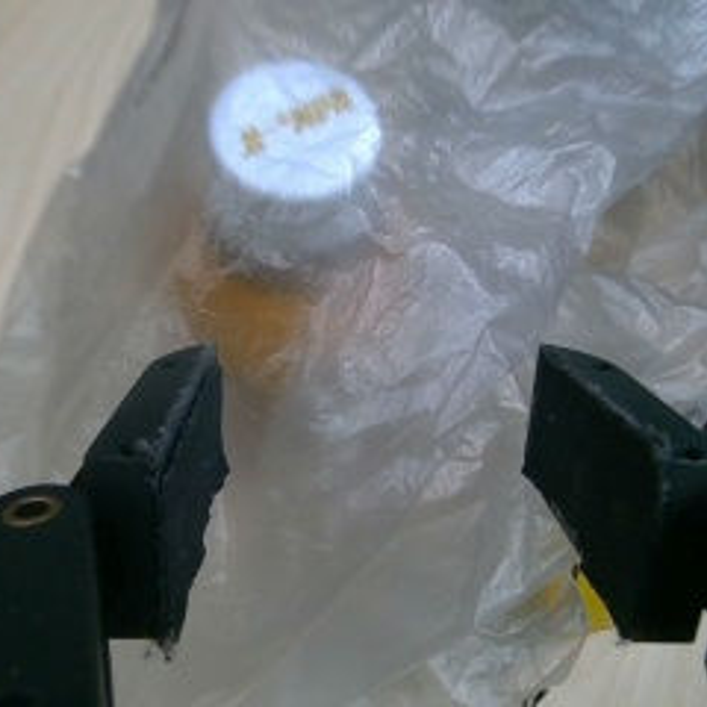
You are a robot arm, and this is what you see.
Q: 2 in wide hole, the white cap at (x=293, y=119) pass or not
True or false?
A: true
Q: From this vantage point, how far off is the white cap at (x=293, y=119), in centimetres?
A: Its depth is about 10.7 cm.
